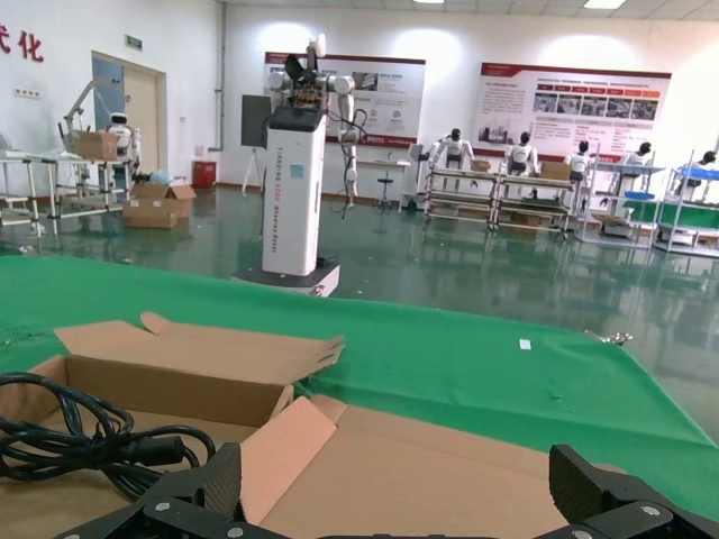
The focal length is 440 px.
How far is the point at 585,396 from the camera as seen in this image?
21.80 inches

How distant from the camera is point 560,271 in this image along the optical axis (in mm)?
4226

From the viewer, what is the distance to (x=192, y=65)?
21.045 feet

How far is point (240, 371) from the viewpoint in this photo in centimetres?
49.1

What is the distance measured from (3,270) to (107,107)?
547.2 cm

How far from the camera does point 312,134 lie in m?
2.404

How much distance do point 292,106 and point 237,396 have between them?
239.1cm

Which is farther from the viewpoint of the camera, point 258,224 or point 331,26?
point 331,26

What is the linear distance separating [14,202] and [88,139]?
93.6cm

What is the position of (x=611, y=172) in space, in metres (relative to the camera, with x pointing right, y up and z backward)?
(3.301, 1.320, -5.770)

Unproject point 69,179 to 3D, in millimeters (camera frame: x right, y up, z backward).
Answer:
(-3258, 1036, -4846)

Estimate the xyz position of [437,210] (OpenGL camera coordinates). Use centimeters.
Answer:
(107.9, 87.9, -629.3)

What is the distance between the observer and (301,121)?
7.972 feet

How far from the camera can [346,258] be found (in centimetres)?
411.3

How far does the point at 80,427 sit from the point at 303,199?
87.14 inches

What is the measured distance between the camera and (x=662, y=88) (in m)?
5.719

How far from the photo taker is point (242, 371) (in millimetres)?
491

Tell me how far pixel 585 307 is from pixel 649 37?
14.890 feet

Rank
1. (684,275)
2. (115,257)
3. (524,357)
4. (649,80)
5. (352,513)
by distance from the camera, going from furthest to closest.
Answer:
1. (649,80)
2. (684,275)
3. (115,257)
4. (524,357)
5. (352,513)

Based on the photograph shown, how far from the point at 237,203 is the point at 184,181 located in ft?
3.037

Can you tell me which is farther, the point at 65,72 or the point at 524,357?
the point at 65,72

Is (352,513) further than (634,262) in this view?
No

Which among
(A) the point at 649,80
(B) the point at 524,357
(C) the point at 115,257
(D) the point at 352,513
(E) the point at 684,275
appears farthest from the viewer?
(A) the point at 649,80
